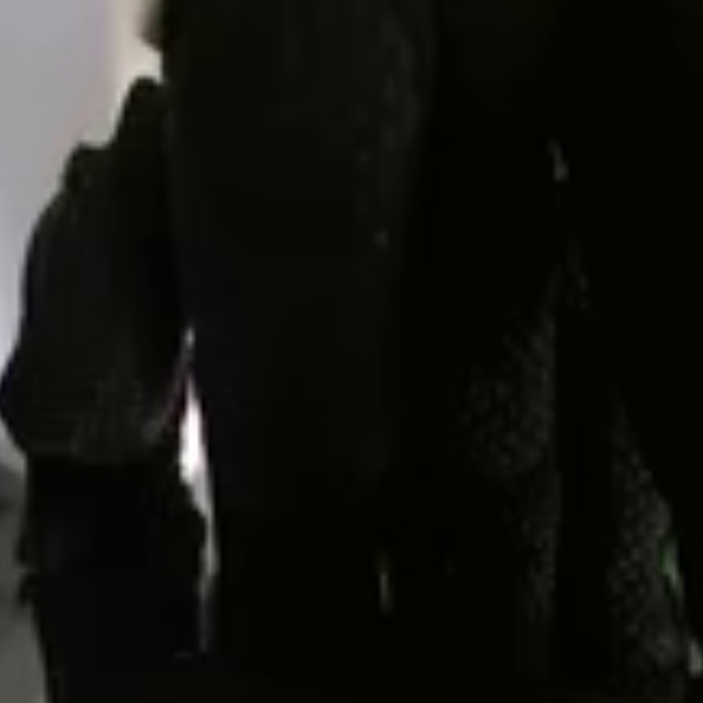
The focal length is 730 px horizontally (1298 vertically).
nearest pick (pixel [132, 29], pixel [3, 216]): Pixel [132, 29].
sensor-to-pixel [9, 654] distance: 3.15 m.
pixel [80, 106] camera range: 2.95 m.
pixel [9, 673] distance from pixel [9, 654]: 0.07 m.
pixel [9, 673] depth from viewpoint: 3.09 m.
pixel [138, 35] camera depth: 2.84 m.
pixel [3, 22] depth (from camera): 3.03 m.
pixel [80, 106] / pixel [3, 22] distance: 0.43 m.
